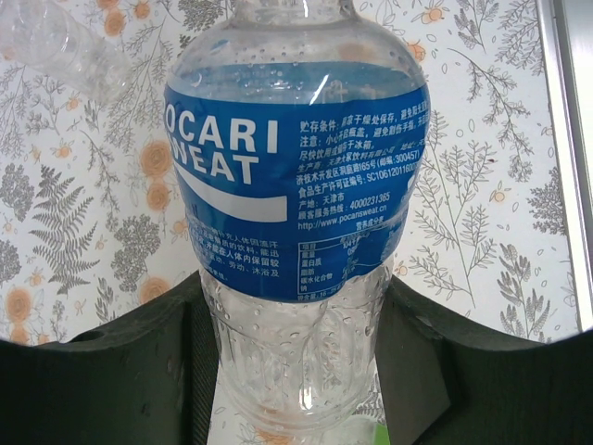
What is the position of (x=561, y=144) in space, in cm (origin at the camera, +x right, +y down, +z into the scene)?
(21.4, -6.3, 28.7)

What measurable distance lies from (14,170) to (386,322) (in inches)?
20.28

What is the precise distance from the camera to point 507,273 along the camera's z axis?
292 millimetres

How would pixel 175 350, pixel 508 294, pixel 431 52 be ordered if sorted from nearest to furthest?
1. pixel 175 350
2. pixel 508 294
3. pixel 431 52

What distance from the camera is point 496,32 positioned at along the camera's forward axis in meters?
0.30

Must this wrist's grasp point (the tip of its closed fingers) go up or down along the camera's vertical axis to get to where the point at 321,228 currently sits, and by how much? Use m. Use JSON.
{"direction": "up", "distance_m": 0.018}

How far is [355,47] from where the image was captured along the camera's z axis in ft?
0.23

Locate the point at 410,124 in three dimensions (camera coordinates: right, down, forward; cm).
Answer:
(2.4, -2.0, 7.3)

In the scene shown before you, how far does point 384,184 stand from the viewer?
0.08m

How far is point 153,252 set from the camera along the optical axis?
0.39 metres

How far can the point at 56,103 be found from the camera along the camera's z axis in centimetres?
43.7

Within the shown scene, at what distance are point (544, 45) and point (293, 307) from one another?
336mm

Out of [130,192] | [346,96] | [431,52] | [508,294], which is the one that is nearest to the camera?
[346,96]

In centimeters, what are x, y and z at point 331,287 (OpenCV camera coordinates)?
(0.9, 1.5, 8.6)

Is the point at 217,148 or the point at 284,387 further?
the point at 284,387

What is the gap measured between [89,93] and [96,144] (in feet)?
0.18

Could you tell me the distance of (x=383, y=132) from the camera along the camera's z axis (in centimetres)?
6.9

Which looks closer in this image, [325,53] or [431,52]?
[325,53]

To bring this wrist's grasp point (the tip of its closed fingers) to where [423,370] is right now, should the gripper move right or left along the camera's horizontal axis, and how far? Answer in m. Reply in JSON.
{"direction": "right", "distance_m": 0.027}

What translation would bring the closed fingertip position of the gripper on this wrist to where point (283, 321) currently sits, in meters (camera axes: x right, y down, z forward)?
(-0.004, 0.006, -0.059)

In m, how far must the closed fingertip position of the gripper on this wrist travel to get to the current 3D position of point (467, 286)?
0.21

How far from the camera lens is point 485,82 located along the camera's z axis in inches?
12.01

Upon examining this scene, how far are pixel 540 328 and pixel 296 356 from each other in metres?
0.27

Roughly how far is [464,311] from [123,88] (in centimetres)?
41.8

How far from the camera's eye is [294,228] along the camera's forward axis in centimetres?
7.3

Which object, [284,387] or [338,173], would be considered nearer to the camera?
[338,173]

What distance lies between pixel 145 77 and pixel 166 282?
228mm
